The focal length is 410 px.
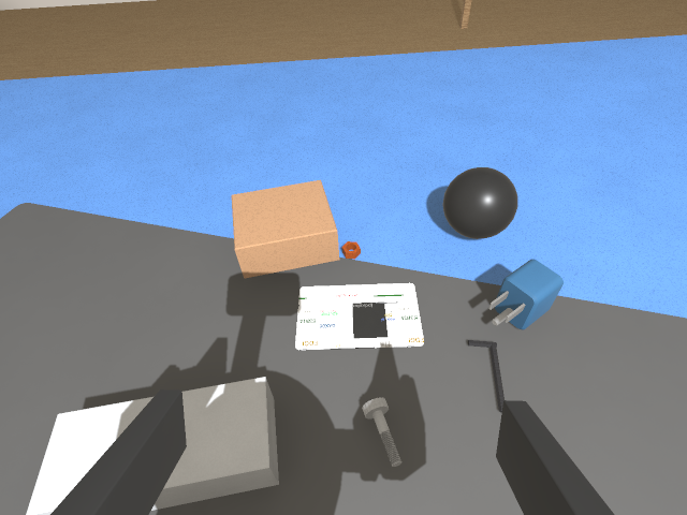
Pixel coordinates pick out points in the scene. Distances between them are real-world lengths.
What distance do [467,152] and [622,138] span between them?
0.168 metres

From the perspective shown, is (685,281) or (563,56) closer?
(685,281)

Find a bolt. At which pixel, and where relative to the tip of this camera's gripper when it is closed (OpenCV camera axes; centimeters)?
(377, 414), offset (2.0, 3.8, 10.4)

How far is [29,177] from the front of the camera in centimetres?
42.6

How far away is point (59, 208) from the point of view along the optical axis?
385mm

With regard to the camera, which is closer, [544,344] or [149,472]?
[149,472]

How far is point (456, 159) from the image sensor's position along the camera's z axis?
41.8 centimetres

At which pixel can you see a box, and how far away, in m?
(283, 229), 0.303 m

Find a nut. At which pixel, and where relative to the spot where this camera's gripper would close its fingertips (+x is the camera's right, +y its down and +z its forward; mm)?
(351,247), offset (7, -59, 207)

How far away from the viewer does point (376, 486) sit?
0.212m

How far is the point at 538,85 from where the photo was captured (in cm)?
52.7

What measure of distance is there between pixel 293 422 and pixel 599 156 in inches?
15.47

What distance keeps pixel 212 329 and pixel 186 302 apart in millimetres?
35

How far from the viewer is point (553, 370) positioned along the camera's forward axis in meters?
0.252

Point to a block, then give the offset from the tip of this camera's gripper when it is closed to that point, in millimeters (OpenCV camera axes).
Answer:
(208, 460), offset (-64, 47, 73)

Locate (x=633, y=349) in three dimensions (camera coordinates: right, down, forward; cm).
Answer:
(18.6, 5.9, 26.0)

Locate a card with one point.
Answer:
[359,317]

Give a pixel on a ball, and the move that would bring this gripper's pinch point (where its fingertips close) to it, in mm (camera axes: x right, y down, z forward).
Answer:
(480, 203), offset (101, -91, 174)

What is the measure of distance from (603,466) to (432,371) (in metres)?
0.099

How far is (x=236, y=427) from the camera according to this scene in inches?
8.11

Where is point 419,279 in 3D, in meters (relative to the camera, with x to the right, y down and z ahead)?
(0.057, 0.017, 0.307)

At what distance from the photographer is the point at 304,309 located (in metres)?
0.291

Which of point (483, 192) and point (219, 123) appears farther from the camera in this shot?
point (219, 123)
